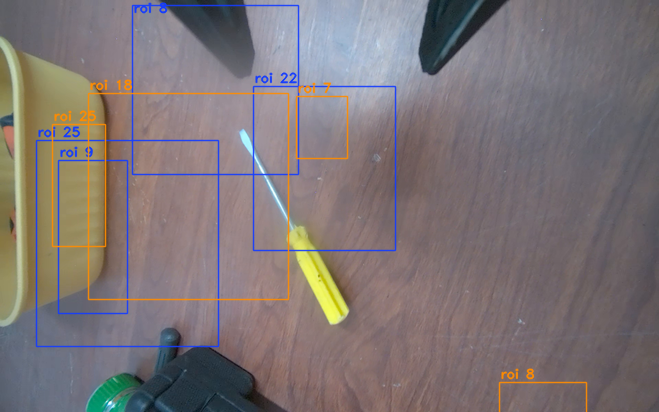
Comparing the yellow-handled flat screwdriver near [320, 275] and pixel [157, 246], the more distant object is pixel [157, 246].
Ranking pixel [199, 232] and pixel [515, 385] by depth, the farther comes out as pixel [199, 232].
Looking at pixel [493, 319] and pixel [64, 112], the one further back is pixel [64, 112].
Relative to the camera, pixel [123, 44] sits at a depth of 24 cm.
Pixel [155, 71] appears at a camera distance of 23 cm.
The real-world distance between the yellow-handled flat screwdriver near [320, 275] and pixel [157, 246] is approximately 19 cm.
